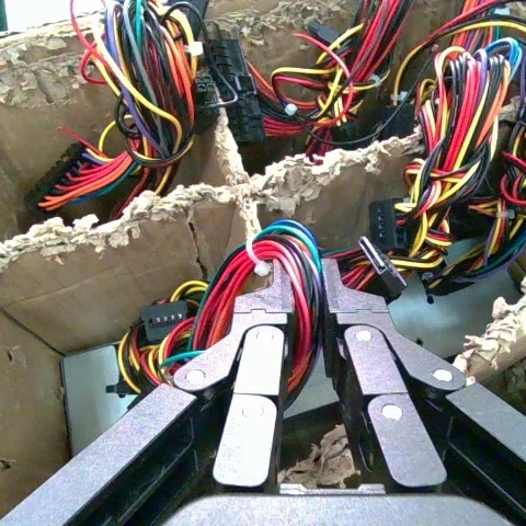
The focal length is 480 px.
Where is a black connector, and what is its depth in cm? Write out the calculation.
Position in the image: (391, 278)
Edges: (374, 245), (397, 296)
Size in the image = sqrt((397 - 374)^2 + (296 - 245)^2) = 56 px
Physical size ≈ 2.1 cm
Distance = focal length * physical size / size in the image = 480 * 2.1 / 56 = 18.0 cm
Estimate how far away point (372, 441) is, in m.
0.083
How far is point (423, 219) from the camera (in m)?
0.175
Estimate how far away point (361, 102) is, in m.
0.227
